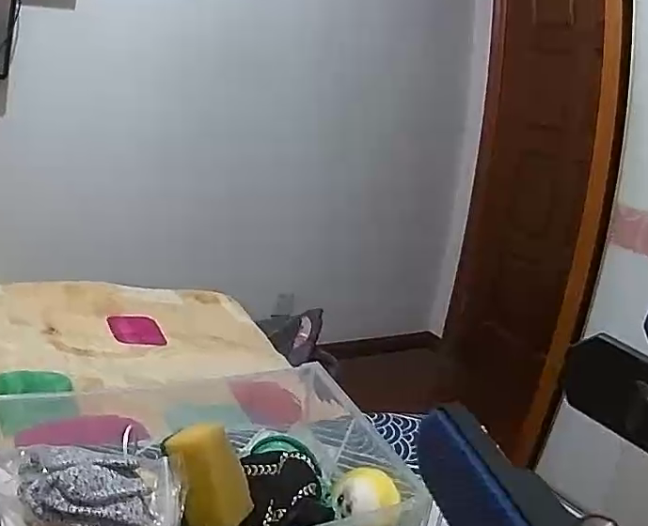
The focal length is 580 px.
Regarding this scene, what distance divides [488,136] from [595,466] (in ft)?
4.82

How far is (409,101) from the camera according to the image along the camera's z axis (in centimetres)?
225.0

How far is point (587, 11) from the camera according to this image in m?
1.93

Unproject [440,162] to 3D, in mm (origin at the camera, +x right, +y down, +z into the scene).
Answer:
(515, -422, 2451)

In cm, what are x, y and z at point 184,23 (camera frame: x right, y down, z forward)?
(-39.9, -73.3, 162.3)

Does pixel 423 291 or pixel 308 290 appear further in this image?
pixel 423 291

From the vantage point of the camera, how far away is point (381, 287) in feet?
8.03

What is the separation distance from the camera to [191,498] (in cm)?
31.0

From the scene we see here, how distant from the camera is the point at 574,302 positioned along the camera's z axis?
4.616 ft

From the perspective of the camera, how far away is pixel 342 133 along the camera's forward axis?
209.2 centimetres

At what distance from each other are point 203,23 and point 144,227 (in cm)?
67.4

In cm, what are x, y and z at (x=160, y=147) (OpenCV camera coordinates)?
(-49.3, -35.4, 169.2)

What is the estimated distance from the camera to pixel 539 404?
1490 mm

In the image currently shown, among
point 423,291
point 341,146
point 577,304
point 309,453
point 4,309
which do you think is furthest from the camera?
point 423,291

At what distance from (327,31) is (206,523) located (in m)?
1.89

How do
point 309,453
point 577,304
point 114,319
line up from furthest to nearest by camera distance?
point 577,304, point 114,319, point 309,453

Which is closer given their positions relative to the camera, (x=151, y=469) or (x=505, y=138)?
(x=151, y=469)

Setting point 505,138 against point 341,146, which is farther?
point 505,138

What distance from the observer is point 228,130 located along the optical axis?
1.81 meters

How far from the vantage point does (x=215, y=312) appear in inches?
41.58

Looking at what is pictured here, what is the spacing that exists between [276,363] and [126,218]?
0.96 meters

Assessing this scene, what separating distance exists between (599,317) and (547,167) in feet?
3.10

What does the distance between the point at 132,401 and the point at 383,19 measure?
78.91 inches
